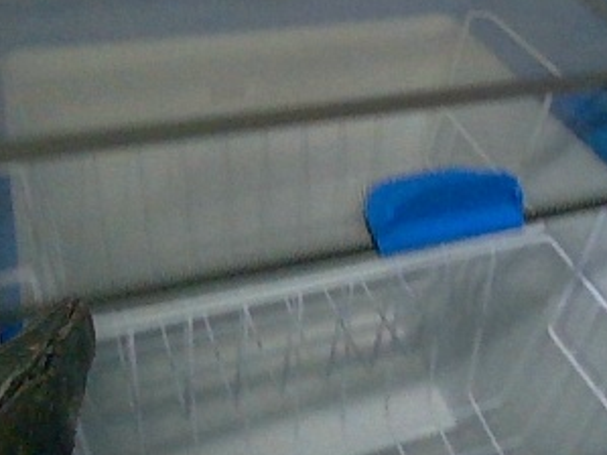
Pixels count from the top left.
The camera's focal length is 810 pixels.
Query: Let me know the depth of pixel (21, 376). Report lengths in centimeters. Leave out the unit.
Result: 8.6
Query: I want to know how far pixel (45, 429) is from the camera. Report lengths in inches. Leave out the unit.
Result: 3.6
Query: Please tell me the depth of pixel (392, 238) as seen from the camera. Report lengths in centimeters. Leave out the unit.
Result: 37.6
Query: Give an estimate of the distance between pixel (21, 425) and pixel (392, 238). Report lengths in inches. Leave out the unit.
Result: 11.8
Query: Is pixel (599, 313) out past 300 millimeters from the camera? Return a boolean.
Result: true
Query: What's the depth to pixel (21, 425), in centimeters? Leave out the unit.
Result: 8.5
